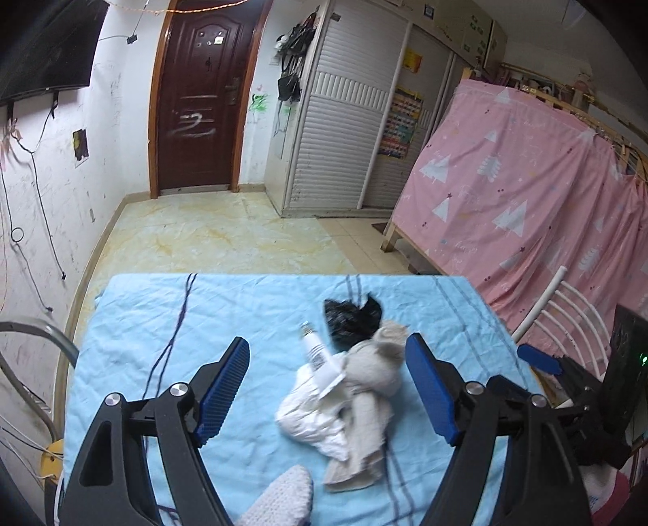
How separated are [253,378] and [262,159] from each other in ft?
7.99

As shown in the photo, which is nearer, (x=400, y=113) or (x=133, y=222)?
(x=133, y=222)

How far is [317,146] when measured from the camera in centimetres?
175.1

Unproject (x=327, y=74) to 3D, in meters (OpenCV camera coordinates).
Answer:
(0.016, -1.459, 1.363)

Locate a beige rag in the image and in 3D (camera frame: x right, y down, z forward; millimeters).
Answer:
[377,372], at (42, 78, 187)

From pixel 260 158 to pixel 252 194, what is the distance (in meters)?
0.37

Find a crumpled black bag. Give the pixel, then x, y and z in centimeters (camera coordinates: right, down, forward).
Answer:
(352, 324), at (2.7, 4.7, 24.0)

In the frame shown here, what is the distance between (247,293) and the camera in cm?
28.7

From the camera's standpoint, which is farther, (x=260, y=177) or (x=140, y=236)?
(x=260, y=177)

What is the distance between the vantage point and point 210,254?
1.50m

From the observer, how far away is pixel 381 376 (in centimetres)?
18.6

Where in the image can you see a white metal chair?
(567, 316)

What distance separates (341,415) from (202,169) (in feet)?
8.18

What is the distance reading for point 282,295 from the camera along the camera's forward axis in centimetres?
29.9

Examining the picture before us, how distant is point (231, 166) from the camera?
2151mm

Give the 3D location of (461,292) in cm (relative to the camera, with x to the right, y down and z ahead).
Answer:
(24.0, 3.0, 39.3)

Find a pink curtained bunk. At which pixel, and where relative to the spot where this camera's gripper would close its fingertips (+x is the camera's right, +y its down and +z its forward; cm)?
[527,182], offset (114.0, -56.4, 85.9)

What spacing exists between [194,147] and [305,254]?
1510mm

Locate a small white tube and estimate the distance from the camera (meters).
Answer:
[318,352], 0.213 meters

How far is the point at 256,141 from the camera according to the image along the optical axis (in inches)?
81.49

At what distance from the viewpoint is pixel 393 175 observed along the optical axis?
7.493 feet

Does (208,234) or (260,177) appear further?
(260,177)
